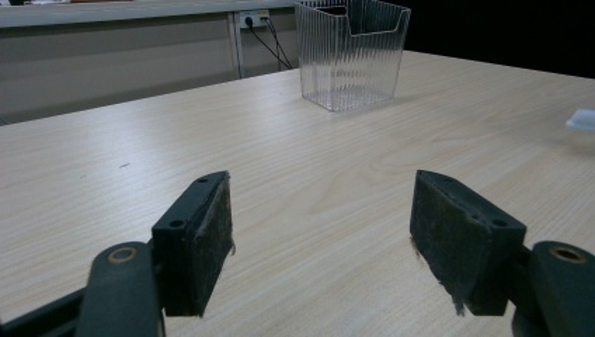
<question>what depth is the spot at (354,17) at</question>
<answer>16.1 inches from the camera.</answer>
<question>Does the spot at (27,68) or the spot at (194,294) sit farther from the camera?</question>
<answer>The spot at (27,68) is further away.</answer>
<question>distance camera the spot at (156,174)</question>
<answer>I'd estimate 10.0 inches.</answer>
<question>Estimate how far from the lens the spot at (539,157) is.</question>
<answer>Estimated at 10.3 inches.</answer>
